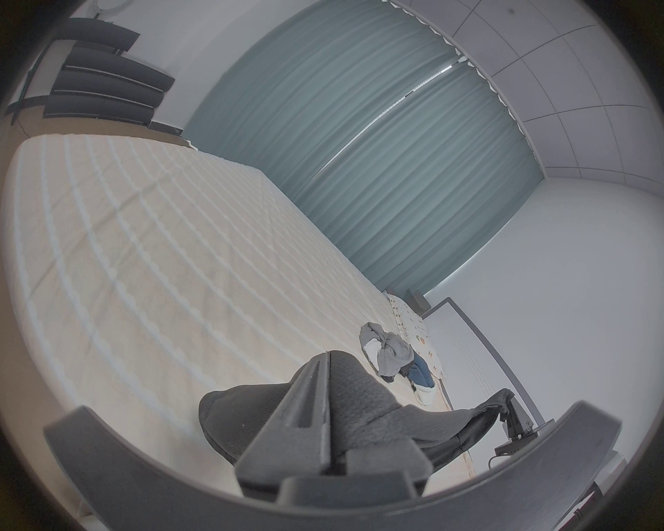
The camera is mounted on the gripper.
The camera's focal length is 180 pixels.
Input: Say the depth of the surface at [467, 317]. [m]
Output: Around 1.209 meters.
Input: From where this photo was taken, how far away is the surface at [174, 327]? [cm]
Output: The surface at [174, 327] sits about 21.2 centimeters away.
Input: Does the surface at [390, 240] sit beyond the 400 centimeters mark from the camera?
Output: nope
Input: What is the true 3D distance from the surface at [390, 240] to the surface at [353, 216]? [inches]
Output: roughly 16.9 inches
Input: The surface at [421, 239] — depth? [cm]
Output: It's roughly 165.4 centimeters from the lens.
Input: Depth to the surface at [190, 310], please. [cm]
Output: Maybe 25.3 centimeters.
